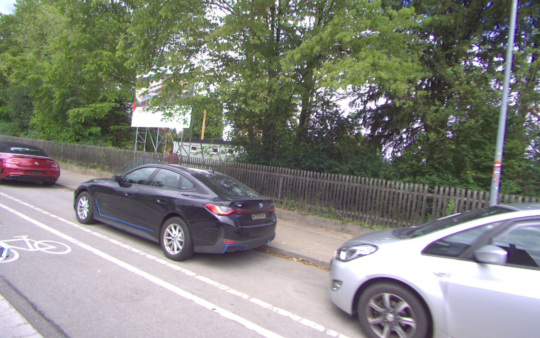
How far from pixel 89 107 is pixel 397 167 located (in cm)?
1644

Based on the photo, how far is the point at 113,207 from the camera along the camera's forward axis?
524 centimetres

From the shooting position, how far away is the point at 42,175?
9642 millimetres

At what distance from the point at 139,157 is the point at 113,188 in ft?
25.5

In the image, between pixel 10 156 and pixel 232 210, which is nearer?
pixel 232 210

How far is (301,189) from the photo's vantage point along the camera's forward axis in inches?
342

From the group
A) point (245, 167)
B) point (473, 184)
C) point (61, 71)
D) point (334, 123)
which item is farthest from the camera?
point (61, 71)

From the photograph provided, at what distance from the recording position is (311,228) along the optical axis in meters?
7.47

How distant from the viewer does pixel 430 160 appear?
8214 mm

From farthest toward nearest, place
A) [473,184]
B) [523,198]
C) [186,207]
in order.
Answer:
[473,184] → [523,198] → [186,207]

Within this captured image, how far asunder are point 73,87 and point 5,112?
14.5 m

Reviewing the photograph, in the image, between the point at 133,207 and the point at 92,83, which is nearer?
the point at 133,207

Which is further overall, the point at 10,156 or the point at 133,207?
the point at 10,156

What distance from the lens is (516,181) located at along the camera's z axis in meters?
6.34

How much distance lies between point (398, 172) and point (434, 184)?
123 cm

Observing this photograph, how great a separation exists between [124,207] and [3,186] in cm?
763

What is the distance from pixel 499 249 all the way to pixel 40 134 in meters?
25.0

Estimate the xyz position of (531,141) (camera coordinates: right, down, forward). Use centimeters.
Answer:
(586, -76, 626)

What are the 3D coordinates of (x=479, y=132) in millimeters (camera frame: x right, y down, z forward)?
(5018, -1021, 6676)

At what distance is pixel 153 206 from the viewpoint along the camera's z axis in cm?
473

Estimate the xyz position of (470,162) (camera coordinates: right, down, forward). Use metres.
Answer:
(4.79, -0.32, 6.66)

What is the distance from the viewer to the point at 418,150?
713cm

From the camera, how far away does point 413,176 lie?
7555 millimetres
